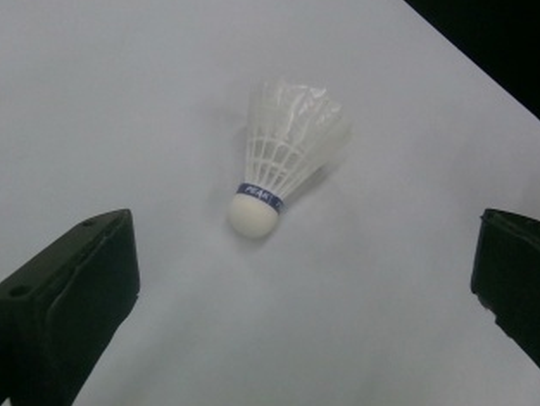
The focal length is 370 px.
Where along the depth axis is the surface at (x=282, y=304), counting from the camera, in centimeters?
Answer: 19
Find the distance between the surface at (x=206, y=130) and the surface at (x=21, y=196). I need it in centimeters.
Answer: 10
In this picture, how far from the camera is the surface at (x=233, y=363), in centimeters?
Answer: 17
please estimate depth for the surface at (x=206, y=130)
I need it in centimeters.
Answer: 22
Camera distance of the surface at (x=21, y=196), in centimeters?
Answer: 17
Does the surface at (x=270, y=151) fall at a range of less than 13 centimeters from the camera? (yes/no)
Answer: no
